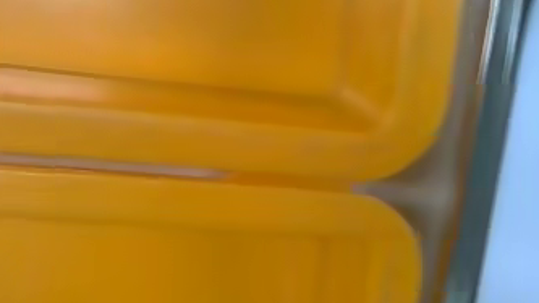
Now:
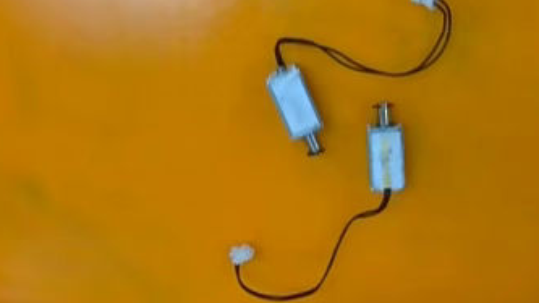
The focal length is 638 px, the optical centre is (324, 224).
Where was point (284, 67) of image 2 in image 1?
out of view
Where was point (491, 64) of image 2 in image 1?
out of view
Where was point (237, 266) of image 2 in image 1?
out of view
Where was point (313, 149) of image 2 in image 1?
out of view
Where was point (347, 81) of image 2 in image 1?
out of view
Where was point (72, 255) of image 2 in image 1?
out of view
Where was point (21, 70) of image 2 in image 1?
out of view
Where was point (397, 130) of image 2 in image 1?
out of view
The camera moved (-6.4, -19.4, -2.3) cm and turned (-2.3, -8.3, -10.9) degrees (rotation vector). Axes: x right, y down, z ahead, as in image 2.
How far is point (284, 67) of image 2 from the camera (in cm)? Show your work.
In image 1: out of view, so can't triangulate
Depth ≈ 20.5 cm
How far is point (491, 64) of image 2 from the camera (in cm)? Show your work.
In image 1: out of view, so can't triangulate
Depth ≈ 20.4 cm
